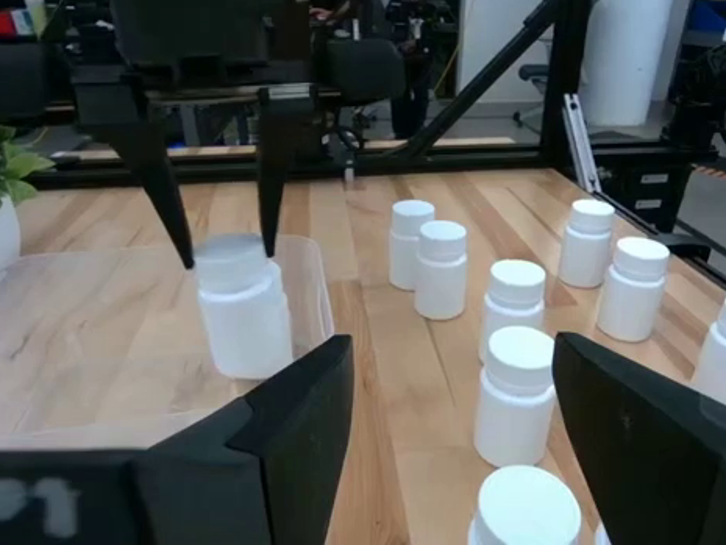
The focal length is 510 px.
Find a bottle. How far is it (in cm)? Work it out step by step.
Pixel: (636, 272)
Endpoints: (623, 341), (643, 240)
Span in pixels = √((643 − 623)² + (341 − 240)²) = 103 px
True span ≈ 7.7 cm
Distance = focal length × true span ÷ span in pixels = 510 × 7.7 ÷ 103 = 38.1 cm
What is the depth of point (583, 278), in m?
0.445
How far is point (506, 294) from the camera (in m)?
0.320
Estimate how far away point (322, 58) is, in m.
0.243
